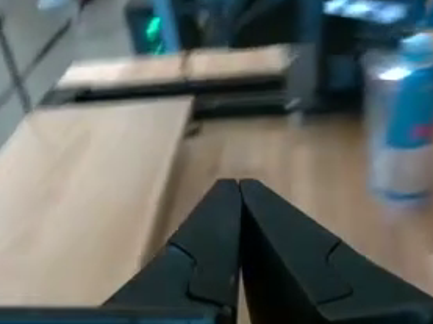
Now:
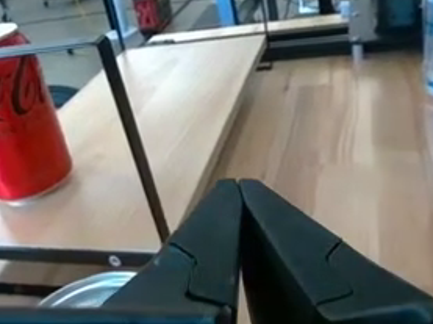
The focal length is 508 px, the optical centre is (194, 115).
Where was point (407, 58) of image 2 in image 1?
[350, 125]
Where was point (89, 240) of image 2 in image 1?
out of view
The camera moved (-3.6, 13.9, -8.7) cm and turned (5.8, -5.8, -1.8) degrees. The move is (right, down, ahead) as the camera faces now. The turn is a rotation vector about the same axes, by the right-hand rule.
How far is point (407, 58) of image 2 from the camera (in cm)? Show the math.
In image 1: (350, 125)
Lens distortion: small
Without the rotation = (350, 125) rotated by (-5.8, 5.8, 1.8) degrees = (409, 184)
Parallax in y = 184 - 58 = 126 px
Pixels from centre = 184 - 115 = 69 px
Depth = (focal length * move down - pixels from centre * move ahead) / parallax = (508 * 13.9 - 69 * (-8.7)) / 126 = (7061.2 - (-600.3)) / 126 = 7661.5 / 126 = 60.8 cm
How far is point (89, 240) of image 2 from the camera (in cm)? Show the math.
In image 1: out of view, so can't triangulate
Estimated depth ≈ 32.2 cm
